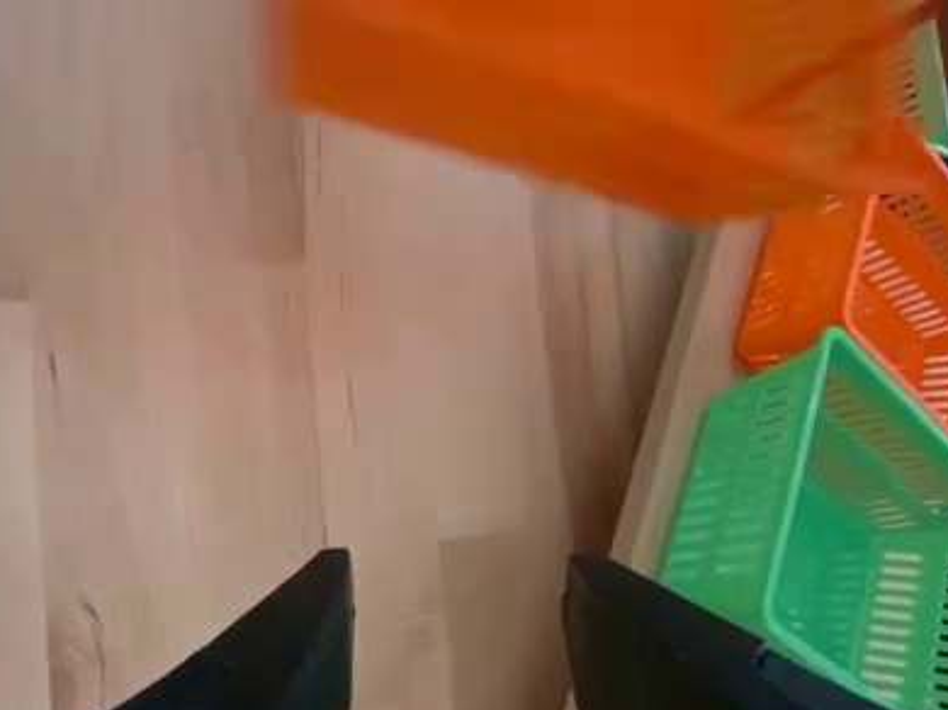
Prompt: Which way do you shift the gripper sideways to narrow the gap between it and the orange basket @ x=893, y=266?
Response: Right.

Prompt: To reach the orange basket @ x=893, y=266, which vertical direction in the picture must the green basket @ x=849, y=538 travel?
Response: Up.

Prompt: In this photo, is the green basket @ x=849, y=538 on the right or the left side of the gripper?
Response: Right.

